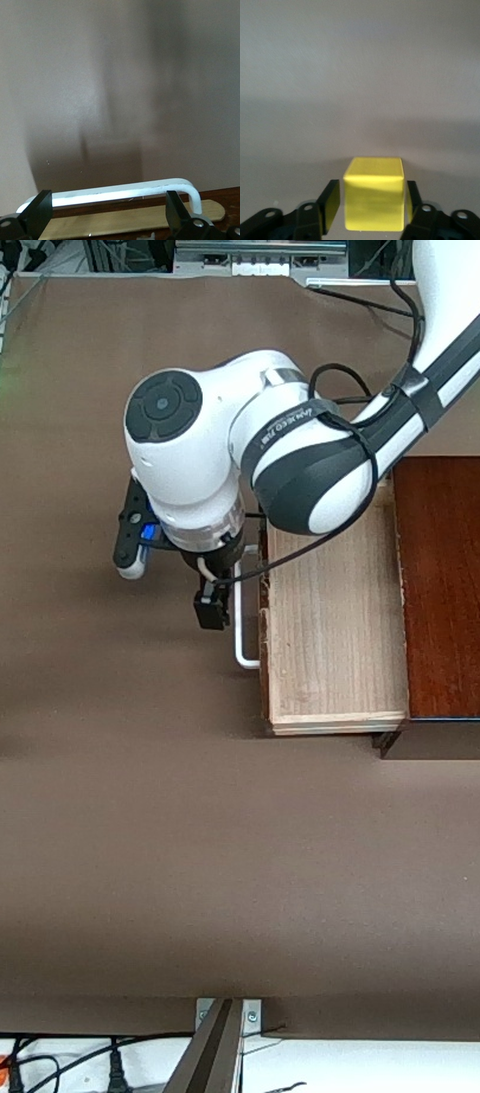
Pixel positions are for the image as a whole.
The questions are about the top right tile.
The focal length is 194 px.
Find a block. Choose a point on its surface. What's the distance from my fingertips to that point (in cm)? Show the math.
Where the fingertips would meet: at (374, 191), depth ≈ 16.4 cm
Block: at (375, 200), depth ≈ 15.3 cm
Ahead = object depth − fingertip depth = 15.3 − 16.4 = -1.1 cm
Right of the fingertips ≈ 0.2 cm
Down from the fingertips ≈ 0.4 cm
Straight-line distance = √(ahead² + right² + down²) = √((-1.1)² + 0.2² + 0.4²) = 1.2 cm
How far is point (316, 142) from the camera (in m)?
0.200
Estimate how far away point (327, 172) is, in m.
0.204
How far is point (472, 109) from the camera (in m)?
0.192
